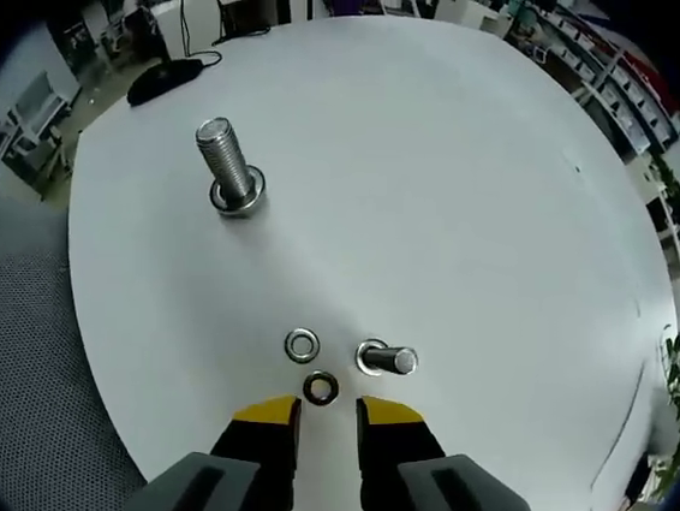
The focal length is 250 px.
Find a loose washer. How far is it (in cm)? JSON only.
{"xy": [320, 388], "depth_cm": 13.0}
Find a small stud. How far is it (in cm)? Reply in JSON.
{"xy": [386, 357], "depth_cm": 8.7}
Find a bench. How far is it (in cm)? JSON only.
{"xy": [457, 192], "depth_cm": 16.0}
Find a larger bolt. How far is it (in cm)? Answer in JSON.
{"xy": [228, 166], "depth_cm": 11.5}
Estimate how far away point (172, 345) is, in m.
0.136
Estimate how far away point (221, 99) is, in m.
0.191
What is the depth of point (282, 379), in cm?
13.1
